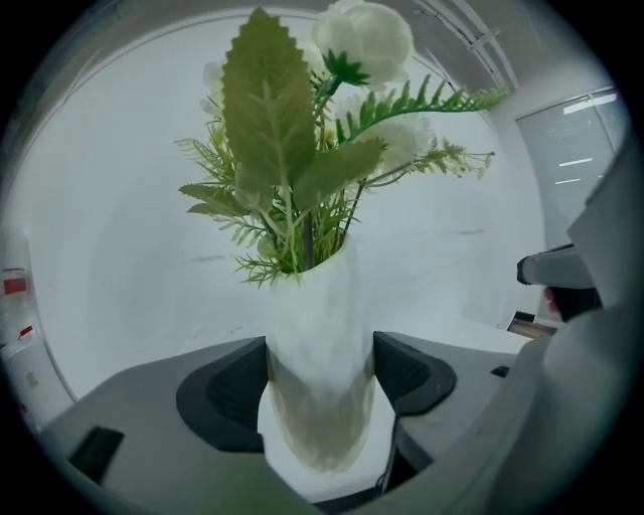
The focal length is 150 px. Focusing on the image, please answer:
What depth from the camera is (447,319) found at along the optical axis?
17.26 inches

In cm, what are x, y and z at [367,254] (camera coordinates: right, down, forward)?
(10.0, -0.6, 33.2)

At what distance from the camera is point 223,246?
0.809 ft

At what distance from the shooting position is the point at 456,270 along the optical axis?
452 mm

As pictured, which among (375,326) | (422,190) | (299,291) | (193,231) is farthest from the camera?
(422,190)

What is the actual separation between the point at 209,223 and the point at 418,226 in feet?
1.64

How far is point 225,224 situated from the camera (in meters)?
0.25

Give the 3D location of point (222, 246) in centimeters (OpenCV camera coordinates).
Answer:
(-18.1, -2.0, 24.6)

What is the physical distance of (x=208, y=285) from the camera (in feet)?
0.77

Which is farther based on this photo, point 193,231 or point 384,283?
point 384,283

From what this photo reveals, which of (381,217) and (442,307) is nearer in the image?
(381,217)

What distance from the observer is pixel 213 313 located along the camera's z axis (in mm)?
235

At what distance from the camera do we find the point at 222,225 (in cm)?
24.7

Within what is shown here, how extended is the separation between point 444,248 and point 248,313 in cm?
57.9

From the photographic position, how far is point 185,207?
22.3cm

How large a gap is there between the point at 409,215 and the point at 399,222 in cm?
4.4

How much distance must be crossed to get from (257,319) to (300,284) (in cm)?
23.6

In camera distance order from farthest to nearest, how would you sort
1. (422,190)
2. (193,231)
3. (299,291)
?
(422,190) → (193,231) → (299,291)

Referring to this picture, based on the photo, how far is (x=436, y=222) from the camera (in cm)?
41.1

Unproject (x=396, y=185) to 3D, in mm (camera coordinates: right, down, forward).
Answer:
(199, -195, 362)

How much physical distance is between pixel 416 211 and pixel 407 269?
16.7 centimetres

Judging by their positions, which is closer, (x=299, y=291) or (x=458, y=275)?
(x=299, y=291)

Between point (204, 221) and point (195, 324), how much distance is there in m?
0.19
